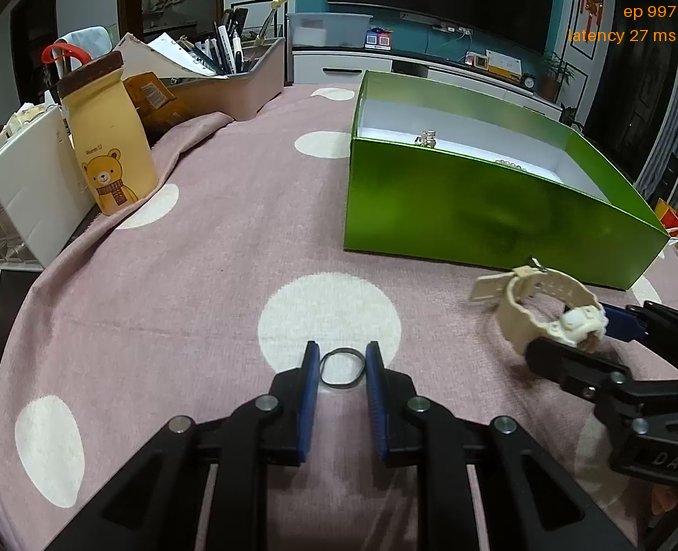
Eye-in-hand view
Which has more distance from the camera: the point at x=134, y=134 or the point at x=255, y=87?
The point at x=255, y=87
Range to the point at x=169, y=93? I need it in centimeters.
~24.0 cm
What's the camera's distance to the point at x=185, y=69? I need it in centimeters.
~22.1 cm
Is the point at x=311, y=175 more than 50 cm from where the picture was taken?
No
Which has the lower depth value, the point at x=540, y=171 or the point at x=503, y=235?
The point at x=503, y=235
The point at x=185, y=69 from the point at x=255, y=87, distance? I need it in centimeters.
~10.5 cm
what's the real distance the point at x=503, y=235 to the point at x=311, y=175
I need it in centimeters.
~15.7 cm
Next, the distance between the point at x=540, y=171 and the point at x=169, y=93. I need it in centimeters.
~46.6 cm
